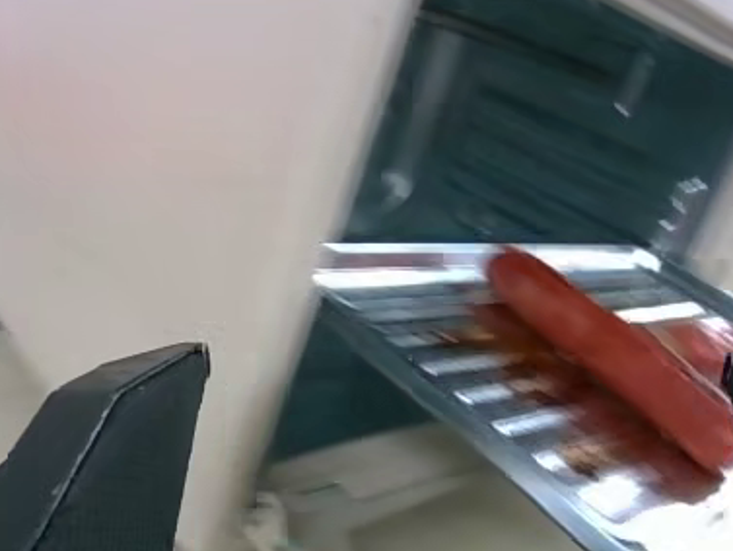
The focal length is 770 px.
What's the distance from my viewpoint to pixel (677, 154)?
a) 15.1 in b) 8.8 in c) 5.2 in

a

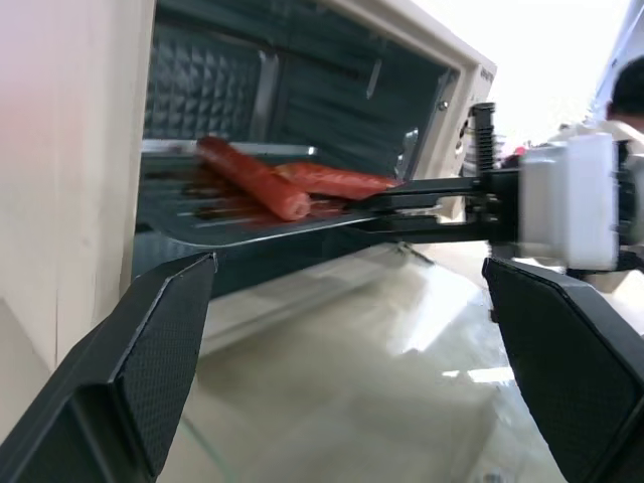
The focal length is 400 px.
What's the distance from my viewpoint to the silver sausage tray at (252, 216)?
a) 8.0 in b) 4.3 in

a

